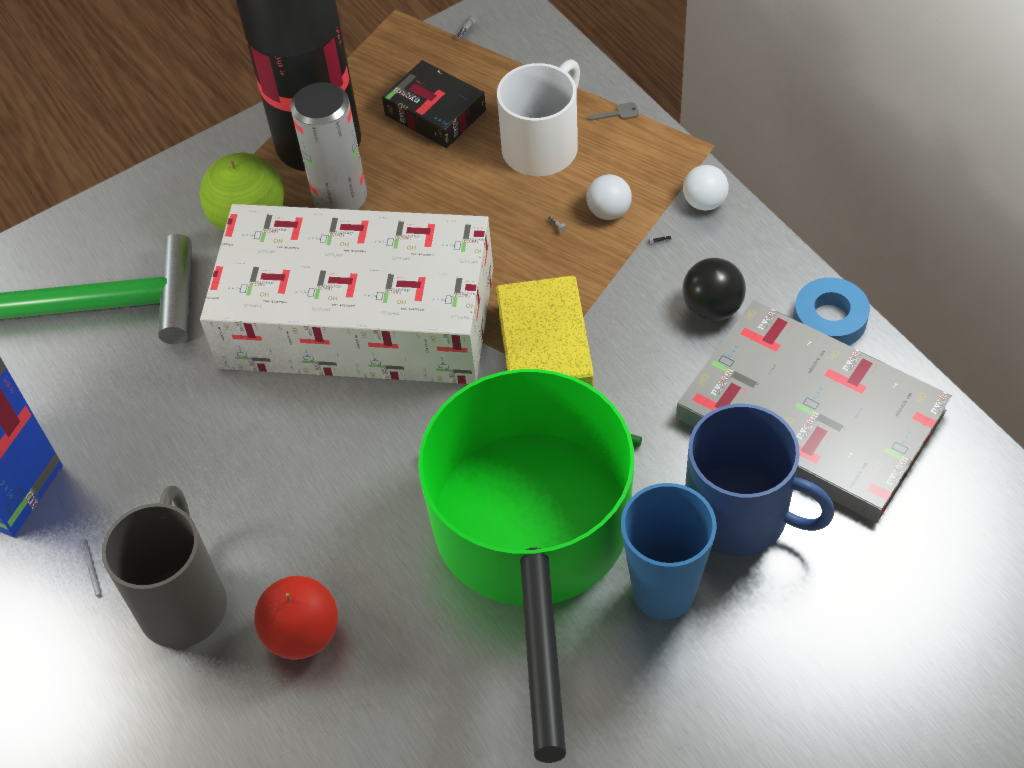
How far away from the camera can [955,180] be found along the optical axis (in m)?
1.594

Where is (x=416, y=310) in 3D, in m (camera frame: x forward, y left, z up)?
(1.296, 0.082, 0.063)

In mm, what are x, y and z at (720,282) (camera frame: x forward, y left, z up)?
(1324, -183, 89)

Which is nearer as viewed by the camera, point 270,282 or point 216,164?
point 270,282

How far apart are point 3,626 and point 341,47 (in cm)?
59.9

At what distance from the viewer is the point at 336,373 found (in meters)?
1.350

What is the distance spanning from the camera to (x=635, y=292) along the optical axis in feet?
4.561

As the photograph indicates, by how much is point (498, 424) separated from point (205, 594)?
0.283 metres

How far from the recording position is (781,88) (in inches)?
70.53

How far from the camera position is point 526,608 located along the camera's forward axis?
3.632ft

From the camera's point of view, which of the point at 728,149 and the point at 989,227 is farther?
the point at 728,149

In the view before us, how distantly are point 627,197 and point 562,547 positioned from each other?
1.353ft

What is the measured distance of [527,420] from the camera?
1287 millimetres

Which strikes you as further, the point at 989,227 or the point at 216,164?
the point at 989,227

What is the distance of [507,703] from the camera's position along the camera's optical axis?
117.1 cm

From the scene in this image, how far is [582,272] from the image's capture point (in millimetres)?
1406

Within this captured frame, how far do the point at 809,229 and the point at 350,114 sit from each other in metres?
0.744

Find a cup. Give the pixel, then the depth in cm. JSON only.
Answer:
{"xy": [667, 538], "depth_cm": 119.7}
